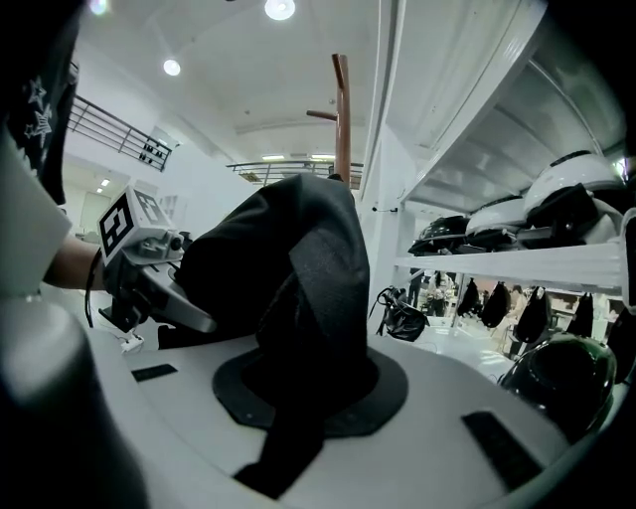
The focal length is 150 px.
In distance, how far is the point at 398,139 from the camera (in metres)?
1.019

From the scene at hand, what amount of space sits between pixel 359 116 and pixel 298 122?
1.954 m

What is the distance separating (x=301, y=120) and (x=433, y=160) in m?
5.300

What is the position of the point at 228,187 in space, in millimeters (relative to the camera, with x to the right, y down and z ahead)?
(-1640, -1170, 2356)

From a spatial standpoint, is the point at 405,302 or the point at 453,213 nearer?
the point at 405,302

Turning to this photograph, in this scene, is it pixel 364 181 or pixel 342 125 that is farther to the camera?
pixel 364 181

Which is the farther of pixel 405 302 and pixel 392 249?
pixel 392 249

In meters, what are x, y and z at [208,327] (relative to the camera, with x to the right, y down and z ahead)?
(-0.097, 0.066, 0.106)

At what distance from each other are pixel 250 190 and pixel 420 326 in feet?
9.517

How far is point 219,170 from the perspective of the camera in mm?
2356

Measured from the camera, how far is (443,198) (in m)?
0.748

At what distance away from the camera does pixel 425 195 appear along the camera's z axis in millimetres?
772

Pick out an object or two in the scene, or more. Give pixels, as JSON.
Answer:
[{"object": "strap", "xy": [297, 289]}]

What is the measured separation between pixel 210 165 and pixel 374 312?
11.830 feet

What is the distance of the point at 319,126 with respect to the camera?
13.560 ft

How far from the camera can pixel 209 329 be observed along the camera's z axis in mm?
106

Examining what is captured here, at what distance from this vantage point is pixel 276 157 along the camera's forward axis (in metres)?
5.638

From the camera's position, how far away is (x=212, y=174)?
2361 mm
